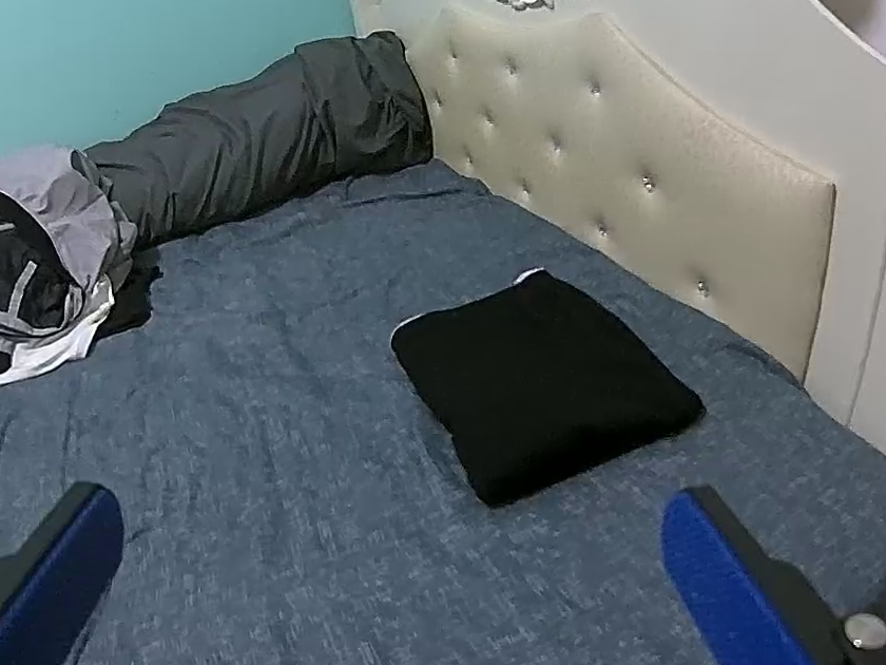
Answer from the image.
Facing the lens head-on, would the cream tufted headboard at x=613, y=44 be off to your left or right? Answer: Left.
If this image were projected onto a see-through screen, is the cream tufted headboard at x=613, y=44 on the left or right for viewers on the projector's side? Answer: Right.
